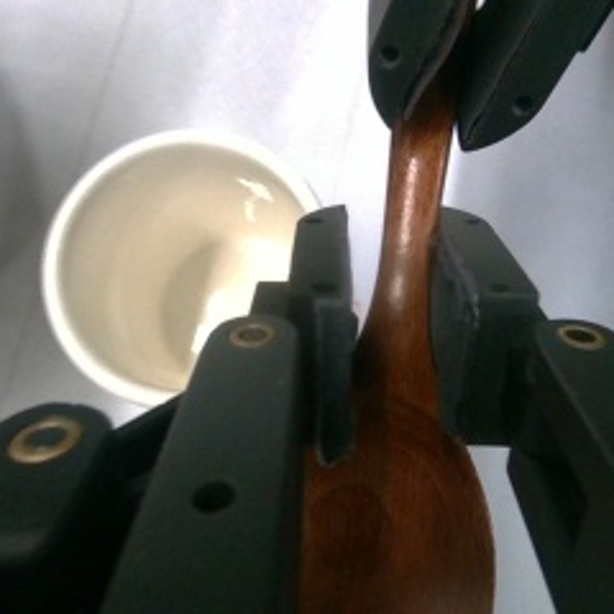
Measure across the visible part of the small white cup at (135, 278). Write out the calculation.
Actual size ≈ 6.1 cm
Endpoints: (66, 353), (258, 147)
Size in the image = √((258 − 66)² + (353 − 147)²) = 282 px
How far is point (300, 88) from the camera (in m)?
0.205
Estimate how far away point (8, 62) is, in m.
0.204
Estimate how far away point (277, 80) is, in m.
0.205
